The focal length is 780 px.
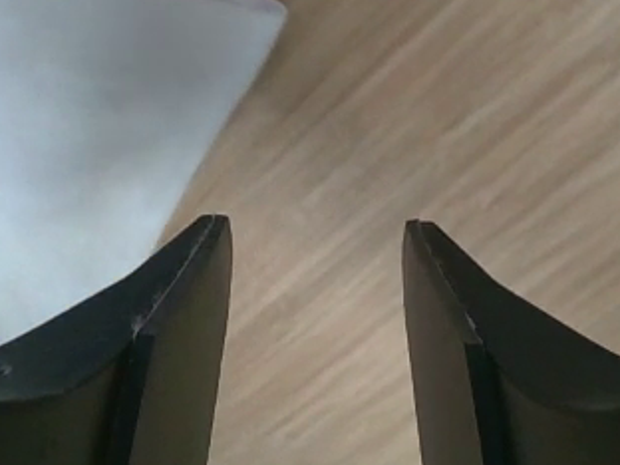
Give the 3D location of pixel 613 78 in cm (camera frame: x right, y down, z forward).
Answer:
(6.2, -3.2, 15.6)

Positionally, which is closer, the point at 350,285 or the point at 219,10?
the point at 219,10

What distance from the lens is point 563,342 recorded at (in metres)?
0.088

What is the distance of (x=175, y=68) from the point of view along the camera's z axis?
149 mm

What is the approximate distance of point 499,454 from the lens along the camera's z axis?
2.82 inches

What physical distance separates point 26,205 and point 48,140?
0.64 inches

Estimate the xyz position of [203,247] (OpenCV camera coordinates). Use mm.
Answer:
(-17, 2, 126)

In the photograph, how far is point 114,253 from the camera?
0.585 ft

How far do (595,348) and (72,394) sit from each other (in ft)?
0.181

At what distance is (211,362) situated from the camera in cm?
13.0

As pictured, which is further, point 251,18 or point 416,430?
point 416,430

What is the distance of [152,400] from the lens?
8.8 centimetres

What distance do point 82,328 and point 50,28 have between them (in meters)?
0.064

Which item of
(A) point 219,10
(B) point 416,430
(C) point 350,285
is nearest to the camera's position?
(A) point 219,10

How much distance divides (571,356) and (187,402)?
0.174 ft

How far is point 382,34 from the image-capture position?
0.158 metres

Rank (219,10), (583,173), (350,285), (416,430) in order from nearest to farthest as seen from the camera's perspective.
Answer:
(219,10) < (583,173) < (350,285) < (416,430)

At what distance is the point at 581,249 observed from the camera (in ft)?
0.587

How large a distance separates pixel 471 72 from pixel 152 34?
0.216ft

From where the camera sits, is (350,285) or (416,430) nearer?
(350,285)

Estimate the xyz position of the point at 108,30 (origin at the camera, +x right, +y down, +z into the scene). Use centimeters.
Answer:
(-3.6, -3.6, 13.6)

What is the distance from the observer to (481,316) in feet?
0.317
